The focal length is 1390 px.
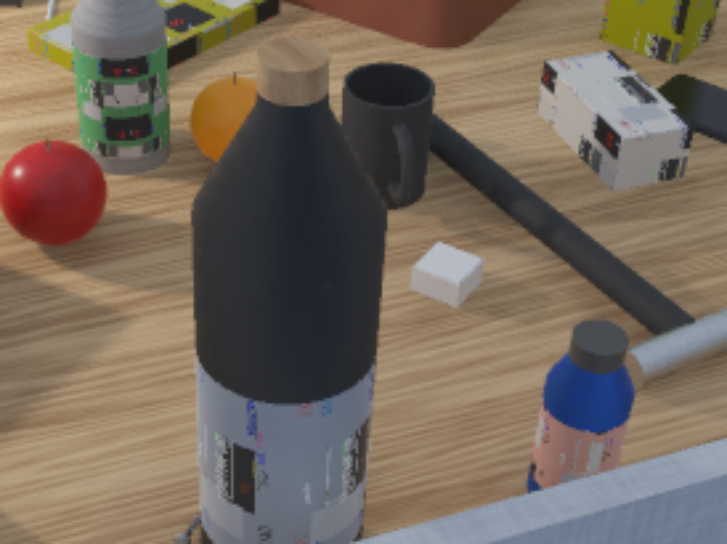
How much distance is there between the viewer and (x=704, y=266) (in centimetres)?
100.2

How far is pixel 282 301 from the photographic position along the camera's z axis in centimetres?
59.9

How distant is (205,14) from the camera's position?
48.35 inches

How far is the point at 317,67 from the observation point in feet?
1.864

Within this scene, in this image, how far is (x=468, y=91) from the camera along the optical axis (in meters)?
1.184

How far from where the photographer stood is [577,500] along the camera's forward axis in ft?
2.036

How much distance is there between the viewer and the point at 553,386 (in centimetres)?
76.3
